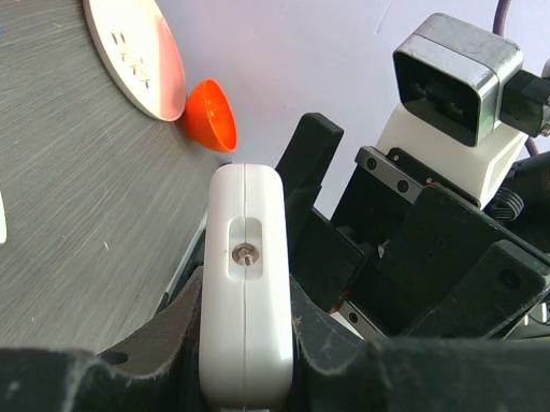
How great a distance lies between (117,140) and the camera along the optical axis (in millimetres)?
460

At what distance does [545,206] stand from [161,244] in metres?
0.39

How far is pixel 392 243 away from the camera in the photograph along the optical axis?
200 millimetres

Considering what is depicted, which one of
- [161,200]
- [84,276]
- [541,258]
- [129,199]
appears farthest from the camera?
[161,200]

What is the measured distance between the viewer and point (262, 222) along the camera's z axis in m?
0.08

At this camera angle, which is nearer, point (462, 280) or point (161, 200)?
point (462, 280)

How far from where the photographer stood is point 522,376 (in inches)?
1.21

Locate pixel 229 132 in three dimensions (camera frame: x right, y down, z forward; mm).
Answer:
(-73, -116, 671)

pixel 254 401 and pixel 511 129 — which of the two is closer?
pixel 254 401

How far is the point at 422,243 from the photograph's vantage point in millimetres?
190

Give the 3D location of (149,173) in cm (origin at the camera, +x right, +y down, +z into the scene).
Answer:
(-15.2, -4.0, 50.7)

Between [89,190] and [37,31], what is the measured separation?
0.499 feet

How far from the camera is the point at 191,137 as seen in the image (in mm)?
638

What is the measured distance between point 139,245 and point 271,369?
1.337ft

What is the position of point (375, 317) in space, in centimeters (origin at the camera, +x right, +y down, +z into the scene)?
(5.3, 5.9, 22.2)

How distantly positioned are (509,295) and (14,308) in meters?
0.30

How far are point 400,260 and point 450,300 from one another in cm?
3.7

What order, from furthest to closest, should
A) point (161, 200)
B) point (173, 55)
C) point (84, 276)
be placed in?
point (173, 55) → point (161, 200) → point (84, 276)

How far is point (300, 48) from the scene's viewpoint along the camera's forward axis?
0.67 meters

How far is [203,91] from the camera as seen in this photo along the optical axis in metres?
0.61

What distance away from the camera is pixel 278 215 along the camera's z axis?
88mm

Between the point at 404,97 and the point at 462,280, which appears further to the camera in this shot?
the point at 404,97
